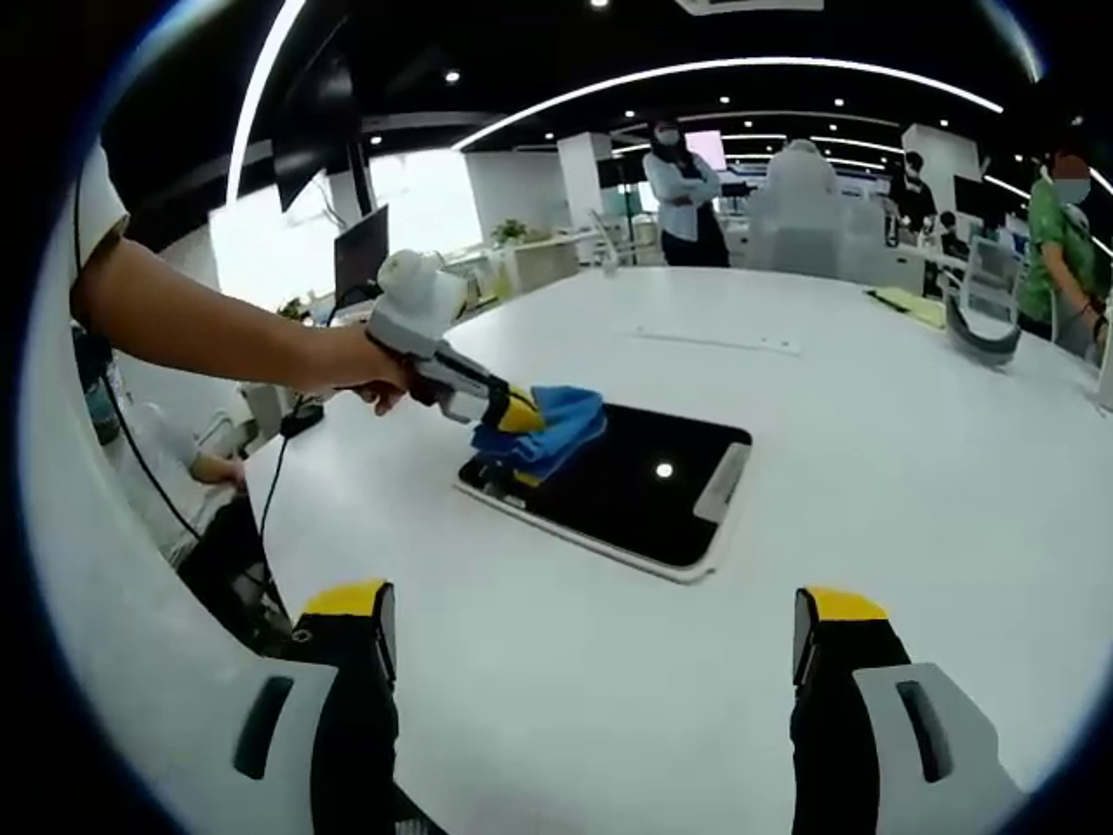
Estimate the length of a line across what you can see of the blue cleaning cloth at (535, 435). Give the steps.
True size ≈ 11.0 cm
Edges: (500, 460), (596, 393)
Size in pixels = sqrt((596 - 500)^2 + (460 - 393)^2) = 117 px
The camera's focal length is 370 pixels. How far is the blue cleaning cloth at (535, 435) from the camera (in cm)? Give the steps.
Depth = focal length * true size / size in pixels = 370 * 11.0 / 117 = 34.8 cm
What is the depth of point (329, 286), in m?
3.35
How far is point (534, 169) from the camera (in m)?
5.14
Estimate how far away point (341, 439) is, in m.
0.45
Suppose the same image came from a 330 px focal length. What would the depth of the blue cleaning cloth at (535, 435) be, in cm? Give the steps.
Depth = focal length * true size / size in pixels = 330 * 11.0 / 117 = 31.0 cm
